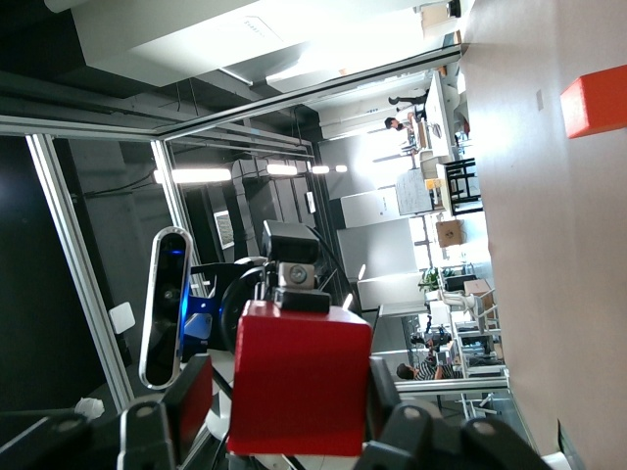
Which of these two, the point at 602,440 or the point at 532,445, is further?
the point at 532,445

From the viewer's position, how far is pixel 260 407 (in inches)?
6.10

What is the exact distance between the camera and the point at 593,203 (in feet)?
1.506

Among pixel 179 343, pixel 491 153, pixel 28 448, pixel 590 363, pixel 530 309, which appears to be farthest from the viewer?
pixel 491 153

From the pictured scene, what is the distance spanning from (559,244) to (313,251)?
0.535 metres

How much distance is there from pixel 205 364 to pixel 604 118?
1.269 feet

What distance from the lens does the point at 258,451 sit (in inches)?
6.08

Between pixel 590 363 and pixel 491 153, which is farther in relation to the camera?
pixel 491 153

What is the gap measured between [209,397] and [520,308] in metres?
0.989

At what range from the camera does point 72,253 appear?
3.734ft

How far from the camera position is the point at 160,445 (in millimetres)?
94

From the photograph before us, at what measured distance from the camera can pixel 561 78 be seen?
493 mm

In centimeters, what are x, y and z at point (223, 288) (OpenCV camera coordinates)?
(-7.4, 4.2, 30.4)

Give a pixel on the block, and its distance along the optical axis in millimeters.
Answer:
[298, 376], 158 millimeters

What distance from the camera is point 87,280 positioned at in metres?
1.146

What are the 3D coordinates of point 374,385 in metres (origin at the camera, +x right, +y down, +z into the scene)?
(0.021, 0.052, 0.132)

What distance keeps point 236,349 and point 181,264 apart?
135 millimetres

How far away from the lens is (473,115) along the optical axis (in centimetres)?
117.9
